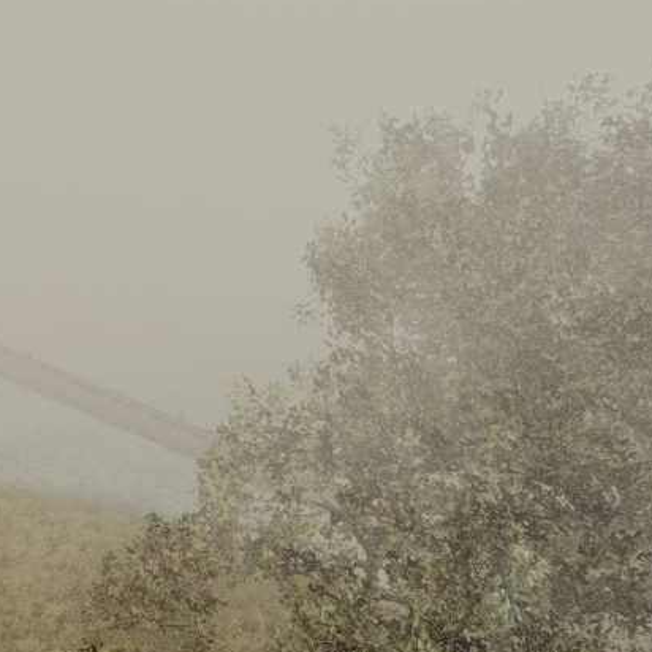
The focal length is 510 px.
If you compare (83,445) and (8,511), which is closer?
(8,511)

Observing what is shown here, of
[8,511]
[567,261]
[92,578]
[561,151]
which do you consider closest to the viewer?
[567,261]

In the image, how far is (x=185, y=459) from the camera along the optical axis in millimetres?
28548

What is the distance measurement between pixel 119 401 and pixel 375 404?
2367 cm

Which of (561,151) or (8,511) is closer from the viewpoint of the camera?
(561,151)

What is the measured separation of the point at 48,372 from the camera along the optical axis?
31037mm

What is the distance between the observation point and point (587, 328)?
360 inches

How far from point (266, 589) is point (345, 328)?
350 inches

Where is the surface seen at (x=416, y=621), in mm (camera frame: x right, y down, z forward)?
(1475, 4896, 8141)

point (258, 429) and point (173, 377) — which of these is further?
point (173, 377)

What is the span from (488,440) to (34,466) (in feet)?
57.2

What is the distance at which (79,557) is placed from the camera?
1306cm

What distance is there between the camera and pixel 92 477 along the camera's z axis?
20033 millimetres

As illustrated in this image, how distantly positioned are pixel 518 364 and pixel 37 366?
101ft

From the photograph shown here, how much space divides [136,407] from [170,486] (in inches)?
397

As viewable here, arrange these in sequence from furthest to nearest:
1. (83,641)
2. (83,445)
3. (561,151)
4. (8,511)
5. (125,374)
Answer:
(125,374) > (83,445) > (8,511) > (561,151) > (83,641)

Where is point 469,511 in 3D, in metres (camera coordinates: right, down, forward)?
(2.52, 3.38, 9.15)

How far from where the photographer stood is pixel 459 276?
11.5 meters

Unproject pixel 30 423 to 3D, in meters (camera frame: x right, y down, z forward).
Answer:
(-14.73, 4.90, 23.37)

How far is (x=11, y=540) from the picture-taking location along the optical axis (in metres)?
12.1

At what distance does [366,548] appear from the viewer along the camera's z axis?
13292 mm

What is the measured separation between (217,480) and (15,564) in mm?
5491
